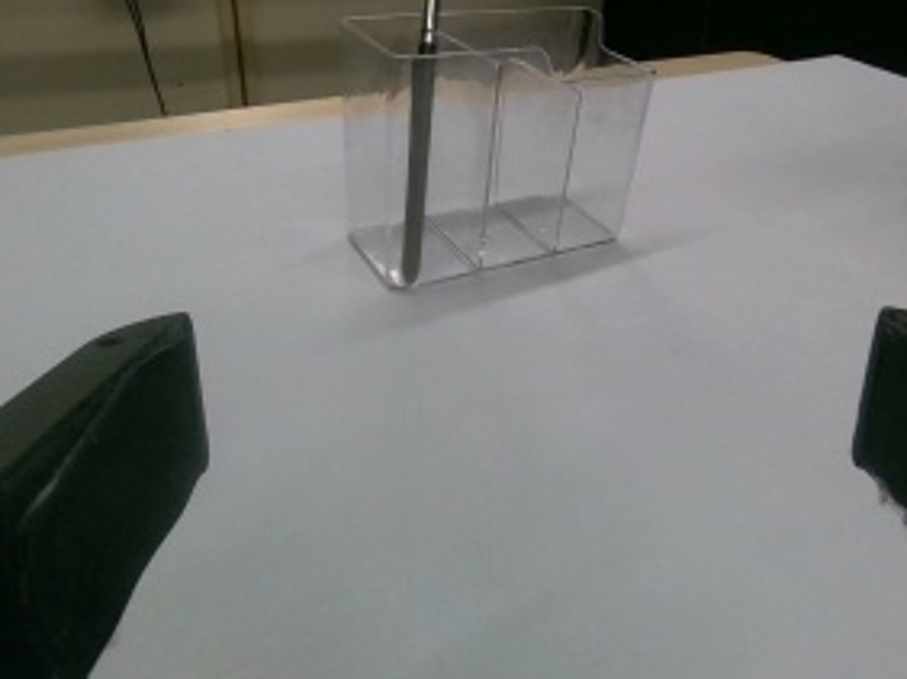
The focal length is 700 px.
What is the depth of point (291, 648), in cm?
16.9
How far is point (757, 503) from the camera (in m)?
0.22
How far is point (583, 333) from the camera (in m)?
0.29
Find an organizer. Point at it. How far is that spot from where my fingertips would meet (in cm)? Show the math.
Where the fingertips would meet: at (524, 332), depth ≈ 11.2 cm
Organizer: at (538, 94), depth ≈ 27.9 cm
Forward = object depth − fingertip depth = 27.9 − 11.2 = 16.7 cm
Right of the fingertips ≈ 2.2 cm
Down from the fingertips ≈ -8.5 cm
Distance = √(forward² + right² + down²) = √(16.7² + 2.2² + (-8.5)²) = 18.9 cm
